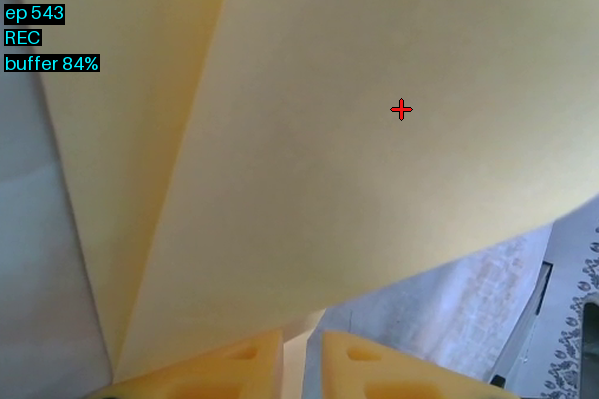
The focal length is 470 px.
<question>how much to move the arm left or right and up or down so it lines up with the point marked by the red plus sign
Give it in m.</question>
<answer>right: 0.015 meters, up: 0.050 meters</answer>
